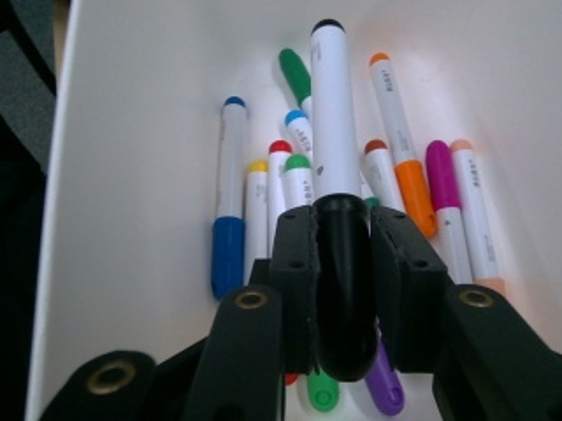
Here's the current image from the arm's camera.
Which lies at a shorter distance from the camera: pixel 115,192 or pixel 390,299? Pixel 390,299
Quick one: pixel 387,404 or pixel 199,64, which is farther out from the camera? Pixel 199,64
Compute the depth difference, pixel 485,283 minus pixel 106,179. 82 mm
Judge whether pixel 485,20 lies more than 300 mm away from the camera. Nope
